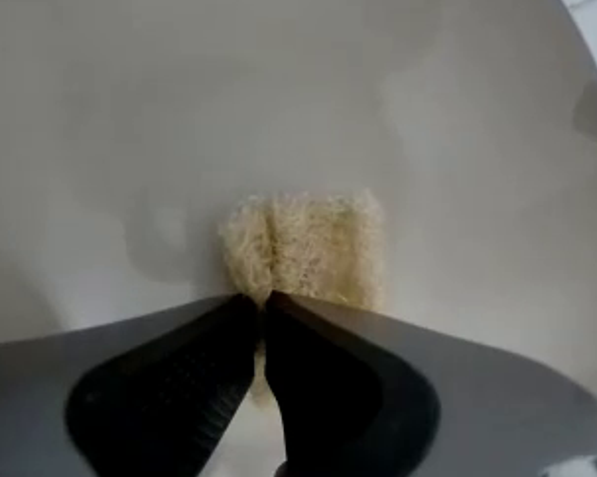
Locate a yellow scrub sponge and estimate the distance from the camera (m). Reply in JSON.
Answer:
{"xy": [302, 245], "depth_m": 0.121}

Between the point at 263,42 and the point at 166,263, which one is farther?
the point at 166,263

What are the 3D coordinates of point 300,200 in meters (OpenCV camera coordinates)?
(0.001, -0.014, 0.111)

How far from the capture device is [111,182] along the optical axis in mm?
86

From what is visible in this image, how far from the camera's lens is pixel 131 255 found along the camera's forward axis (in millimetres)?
98

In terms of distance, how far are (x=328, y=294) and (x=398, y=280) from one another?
1.16 inches

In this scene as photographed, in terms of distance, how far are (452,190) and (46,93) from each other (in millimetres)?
154

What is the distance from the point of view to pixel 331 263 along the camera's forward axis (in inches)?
4.96

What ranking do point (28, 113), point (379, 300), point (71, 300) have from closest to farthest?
1. point (28, 113)
2. point (71, 300)
3. point (379, 300)

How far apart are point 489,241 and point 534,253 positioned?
29 millimetres

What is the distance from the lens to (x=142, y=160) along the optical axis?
0.09 metres

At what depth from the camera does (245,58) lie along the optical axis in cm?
8.2

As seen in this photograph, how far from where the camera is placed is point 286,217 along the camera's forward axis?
0.383 feet

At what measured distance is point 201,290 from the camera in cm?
10.8

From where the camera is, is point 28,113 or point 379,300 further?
point 379,300

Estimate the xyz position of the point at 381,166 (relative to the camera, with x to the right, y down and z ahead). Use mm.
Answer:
(31, -25, 106)

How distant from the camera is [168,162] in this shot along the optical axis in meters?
0.09

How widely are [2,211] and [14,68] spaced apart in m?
0.05
